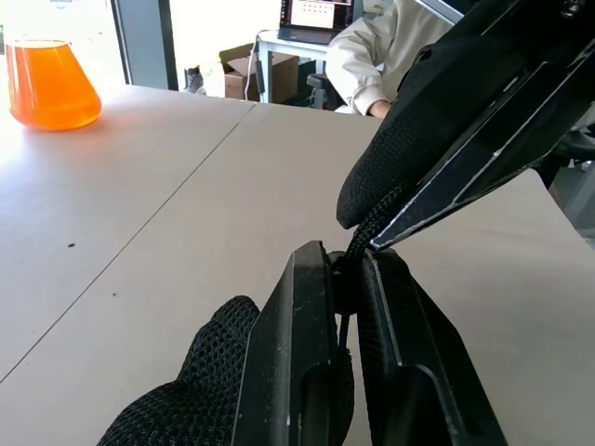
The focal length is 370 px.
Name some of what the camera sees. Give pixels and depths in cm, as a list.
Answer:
- pale sleeve (372, 55): 93.7 cm

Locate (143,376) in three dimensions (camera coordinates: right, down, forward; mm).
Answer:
(-82, 82, 194)

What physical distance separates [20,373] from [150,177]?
215 millimetres

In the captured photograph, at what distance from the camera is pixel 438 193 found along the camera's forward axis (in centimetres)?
7.4

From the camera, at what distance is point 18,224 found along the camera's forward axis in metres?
0.29

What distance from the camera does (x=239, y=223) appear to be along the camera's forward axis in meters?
0.31

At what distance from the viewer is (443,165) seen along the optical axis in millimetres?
74

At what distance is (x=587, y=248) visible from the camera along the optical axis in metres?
0.31

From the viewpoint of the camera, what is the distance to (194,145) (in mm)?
433

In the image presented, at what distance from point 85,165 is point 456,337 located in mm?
404

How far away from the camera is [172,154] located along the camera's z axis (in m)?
0.41

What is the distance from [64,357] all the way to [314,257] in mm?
186

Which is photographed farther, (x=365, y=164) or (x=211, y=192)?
(x=211, y=192)

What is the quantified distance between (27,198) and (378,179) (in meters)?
0.35

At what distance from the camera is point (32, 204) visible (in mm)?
312

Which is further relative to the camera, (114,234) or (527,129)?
(114,234)

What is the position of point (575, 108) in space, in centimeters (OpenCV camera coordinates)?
(6.0, -2.5, 7.8)

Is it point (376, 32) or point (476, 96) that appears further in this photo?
point (376, 32)
